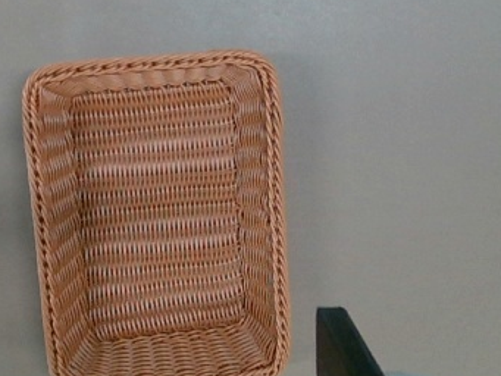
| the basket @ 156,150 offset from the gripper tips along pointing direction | 438 mm |
